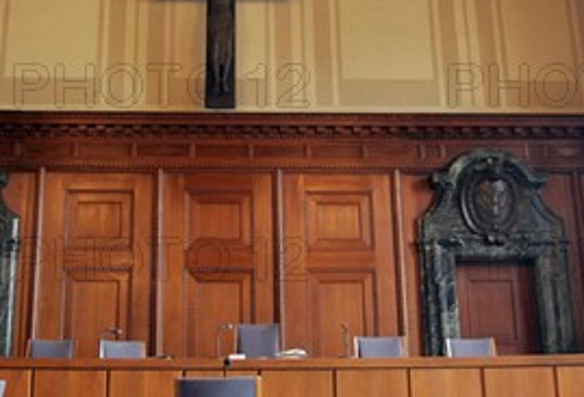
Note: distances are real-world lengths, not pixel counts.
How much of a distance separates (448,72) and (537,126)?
104cm

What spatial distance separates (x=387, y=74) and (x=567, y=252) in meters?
2.48

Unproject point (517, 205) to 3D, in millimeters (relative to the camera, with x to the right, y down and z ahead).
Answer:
(2194, 53, 8449)

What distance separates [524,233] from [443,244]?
80 cm

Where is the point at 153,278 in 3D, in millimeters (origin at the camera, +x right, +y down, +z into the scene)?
(-1327, 760, 7978)

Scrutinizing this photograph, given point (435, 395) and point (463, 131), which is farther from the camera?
point (463, 131)

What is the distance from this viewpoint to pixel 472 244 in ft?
27.3

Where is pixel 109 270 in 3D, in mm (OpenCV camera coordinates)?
(-1752, 684, 8003)

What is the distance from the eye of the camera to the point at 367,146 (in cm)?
852

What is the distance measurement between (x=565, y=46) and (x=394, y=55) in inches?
71.5

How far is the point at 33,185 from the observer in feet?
26.6

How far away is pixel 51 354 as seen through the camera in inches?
268

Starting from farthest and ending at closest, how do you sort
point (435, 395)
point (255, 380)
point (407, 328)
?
point (407, 328) > point (435, 395) > point (255, 380)

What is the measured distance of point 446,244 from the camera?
8.29 m

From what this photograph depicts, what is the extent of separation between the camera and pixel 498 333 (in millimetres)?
8298

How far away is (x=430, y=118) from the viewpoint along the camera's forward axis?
8527 millimetres

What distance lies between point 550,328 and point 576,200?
1358 mm

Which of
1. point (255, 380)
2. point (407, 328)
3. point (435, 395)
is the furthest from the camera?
point (407, 328)

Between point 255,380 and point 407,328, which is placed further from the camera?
point 407,328

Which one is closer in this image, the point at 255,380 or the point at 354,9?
the point at 255,380

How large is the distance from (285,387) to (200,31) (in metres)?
4.40

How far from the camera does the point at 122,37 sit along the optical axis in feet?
28.0

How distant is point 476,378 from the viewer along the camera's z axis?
5.61 meters
